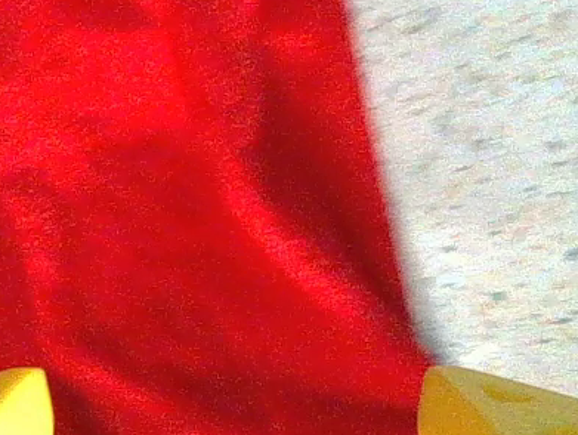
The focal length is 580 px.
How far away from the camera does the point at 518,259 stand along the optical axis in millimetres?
155

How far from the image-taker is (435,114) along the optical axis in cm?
14.7

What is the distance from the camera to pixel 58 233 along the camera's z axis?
14.9 centimetres

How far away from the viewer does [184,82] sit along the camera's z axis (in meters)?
0.14

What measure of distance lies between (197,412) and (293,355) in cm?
3.0

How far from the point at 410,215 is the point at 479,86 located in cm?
3.6

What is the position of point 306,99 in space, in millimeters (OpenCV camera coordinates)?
(4, -29, 142)

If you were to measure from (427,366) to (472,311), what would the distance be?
0.02 metres

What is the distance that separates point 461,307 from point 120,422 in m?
0.10

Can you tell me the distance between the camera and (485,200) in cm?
15.1

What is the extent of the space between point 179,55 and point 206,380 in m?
0.09

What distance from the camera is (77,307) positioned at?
0.498 feet

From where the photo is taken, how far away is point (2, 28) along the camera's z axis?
0.453 feet

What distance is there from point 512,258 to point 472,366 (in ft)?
0.10

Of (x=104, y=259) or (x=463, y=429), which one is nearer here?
(x=463, y=429)

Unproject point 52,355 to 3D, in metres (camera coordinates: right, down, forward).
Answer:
(-0.064, 0.037, 0.153)

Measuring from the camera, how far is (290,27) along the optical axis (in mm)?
138

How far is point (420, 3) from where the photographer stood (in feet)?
0.46

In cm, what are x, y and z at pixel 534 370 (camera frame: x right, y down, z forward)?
(6.4, 4.0, 16.2)

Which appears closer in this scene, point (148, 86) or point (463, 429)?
point (463, 429)

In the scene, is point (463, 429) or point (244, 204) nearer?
point (463, 429)
